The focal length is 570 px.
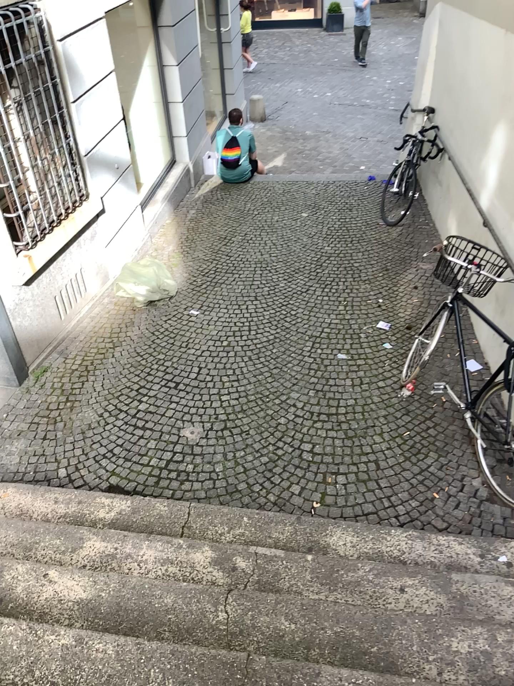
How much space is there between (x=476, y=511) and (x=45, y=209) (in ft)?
11.5

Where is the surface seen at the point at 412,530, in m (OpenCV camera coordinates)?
(0.79, 0.99, 2.88)

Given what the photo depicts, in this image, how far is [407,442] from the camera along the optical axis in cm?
354

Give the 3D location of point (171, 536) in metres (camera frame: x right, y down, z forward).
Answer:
(-0.41, 0.96, 2.72)

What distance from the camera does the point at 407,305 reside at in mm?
4789

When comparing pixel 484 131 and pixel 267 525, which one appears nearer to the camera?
pixel 267 525

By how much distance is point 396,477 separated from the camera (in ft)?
10.9

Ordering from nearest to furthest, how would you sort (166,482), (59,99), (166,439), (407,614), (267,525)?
(407,614) → (267,525) → (166,482) → (166,439) → (59,99)

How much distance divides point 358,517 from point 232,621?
43.0 inches

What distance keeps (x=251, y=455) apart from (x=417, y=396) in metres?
1.23

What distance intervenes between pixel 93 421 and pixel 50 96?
228 centimetres

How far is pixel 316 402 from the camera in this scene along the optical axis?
3896mm

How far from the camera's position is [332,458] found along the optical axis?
136 inches

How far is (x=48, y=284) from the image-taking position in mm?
4227

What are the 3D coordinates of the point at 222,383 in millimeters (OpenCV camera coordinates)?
(-243, 343, 4090)

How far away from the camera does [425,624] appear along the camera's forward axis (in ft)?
6.98

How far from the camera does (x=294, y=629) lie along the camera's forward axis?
6.86 ft

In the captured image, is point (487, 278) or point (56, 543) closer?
point (56, 543)

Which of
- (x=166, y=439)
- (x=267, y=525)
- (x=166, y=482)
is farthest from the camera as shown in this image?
(x=166, y=439)

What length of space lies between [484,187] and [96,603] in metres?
3.57

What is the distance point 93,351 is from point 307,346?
65.7 inches

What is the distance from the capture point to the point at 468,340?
4160 mm

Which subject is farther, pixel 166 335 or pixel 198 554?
pixel 166 335
